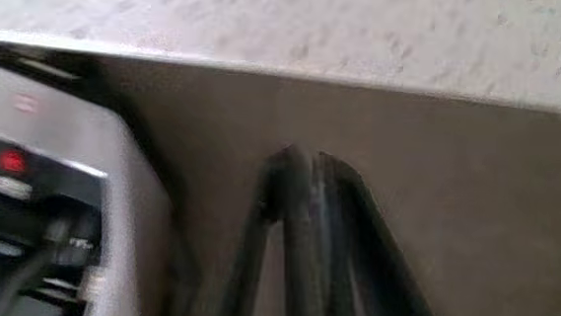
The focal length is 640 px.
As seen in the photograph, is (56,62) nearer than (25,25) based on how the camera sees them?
No

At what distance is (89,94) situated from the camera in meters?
1.070

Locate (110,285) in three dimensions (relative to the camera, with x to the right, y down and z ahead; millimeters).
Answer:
(-270, 202, 980)

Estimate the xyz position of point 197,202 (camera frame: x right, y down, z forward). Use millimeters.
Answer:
(-162, 87, 1215)

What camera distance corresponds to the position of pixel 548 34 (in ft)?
0.664

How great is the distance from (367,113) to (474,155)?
0.213 meters

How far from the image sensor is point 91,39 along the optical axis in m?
0.199

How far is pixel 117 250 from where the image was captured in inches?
37.98

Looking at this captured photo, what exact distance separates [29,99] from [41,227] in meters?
0.224

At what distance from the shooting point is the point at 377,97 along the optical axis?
114.0 cm

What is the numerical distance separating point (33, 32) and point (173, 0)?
45 mm

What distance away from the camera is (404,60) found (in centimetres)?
20.6

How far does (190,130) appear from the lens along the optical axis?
1184 millimetres

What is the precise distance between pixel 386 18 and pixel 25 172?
0.840 metres

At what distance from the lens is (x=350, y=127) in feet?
3.855

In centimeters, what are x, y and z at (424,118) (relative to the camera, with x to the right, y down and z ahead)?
(25.6, -7.0, 116.6)

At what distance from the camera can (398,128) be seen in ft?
3.846

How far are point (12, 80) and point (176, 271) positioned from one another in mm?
428

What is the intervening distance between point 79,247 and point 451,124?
68.9 centimetres
